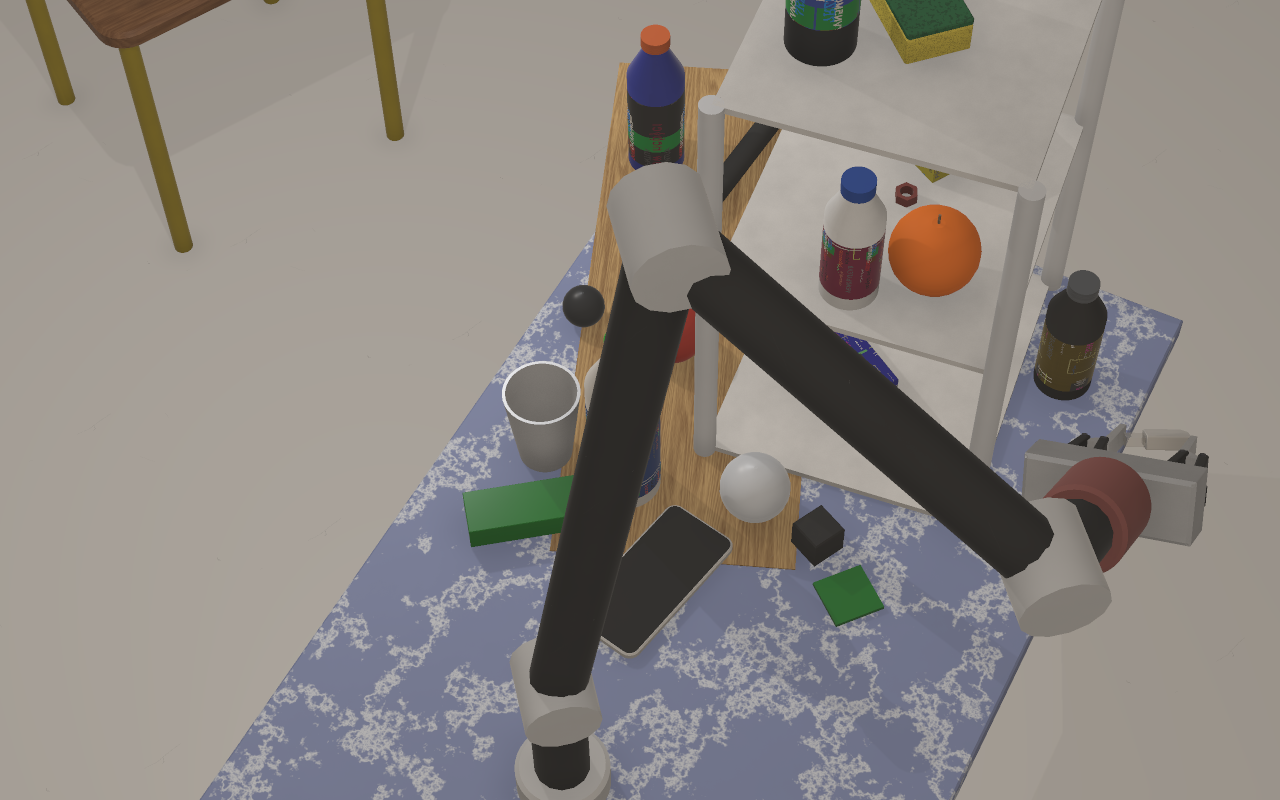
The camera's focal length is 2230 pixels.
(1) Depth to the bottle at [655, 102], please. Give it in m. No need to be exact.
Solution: Approximately 2.3 meters.
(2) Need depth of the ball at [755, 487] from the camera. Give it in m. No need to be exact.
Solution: Its depth is about 2.1 meters.
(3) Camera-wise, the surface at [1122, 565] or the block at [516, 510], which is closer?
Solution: Pretty sure it's the block at [516, 510].
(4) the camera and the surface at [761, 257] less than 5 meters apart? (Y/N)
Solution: Y
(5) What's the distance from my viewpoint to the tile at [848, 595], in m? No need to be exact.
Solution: It's roughly 2.1 meters from the lens.
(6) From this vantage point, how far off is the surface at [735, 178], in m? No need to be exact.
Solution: 2.3 meters or so.
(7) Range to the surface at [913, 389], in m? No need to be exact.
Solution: That's 2.2 meters.
